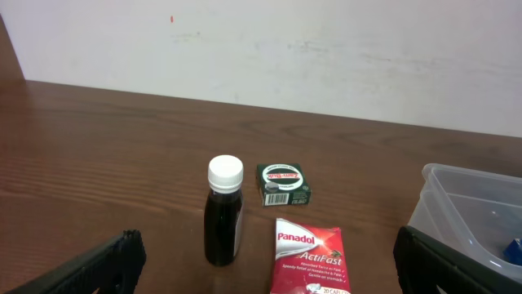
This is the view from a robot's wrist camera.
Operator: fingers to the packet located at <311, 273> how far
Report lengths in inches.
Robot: 6.5
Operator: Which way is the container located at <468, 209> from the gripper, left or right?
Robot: right
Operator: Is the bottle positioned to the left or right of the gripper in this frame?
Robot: left
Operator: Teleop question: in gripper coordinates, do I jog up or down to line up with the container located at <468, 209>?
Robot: down
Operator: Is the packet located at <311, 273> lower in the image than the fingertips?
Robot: yes
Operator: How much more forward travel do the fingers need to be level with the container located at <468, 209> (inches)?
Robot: 7.0
